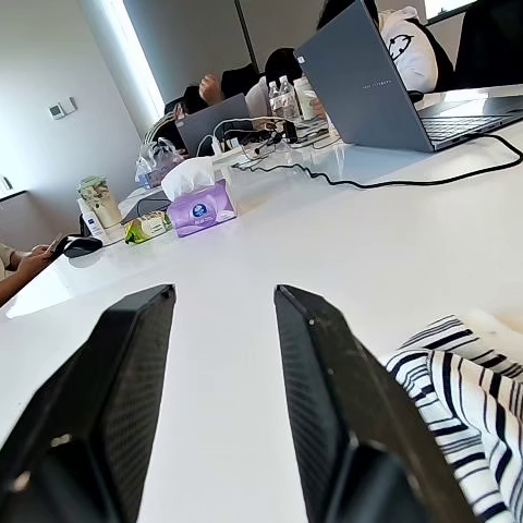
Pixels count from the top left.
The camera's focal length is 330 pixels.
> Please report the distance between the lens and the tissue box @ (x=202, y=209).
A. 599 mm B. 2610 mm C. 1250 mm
A. 599 mm
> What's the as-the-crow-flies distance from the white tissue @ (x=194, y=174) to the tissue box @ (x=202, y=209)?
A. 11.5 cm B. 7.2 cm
B. 7.2 cm
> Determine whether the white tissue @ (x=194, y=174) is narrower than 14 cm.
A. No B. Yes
B. Yes
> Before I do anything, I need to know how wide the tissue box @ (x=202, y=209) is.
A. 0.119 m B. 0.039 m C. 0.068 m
C. 0.068 m
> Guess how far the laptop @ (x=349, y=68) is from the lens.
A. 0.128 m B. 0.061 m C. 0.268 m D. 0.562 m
D. 0.562 m
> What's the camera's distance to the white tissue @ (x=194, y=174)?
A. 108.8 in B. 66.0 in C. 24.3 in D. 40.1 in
C. 24.3 in
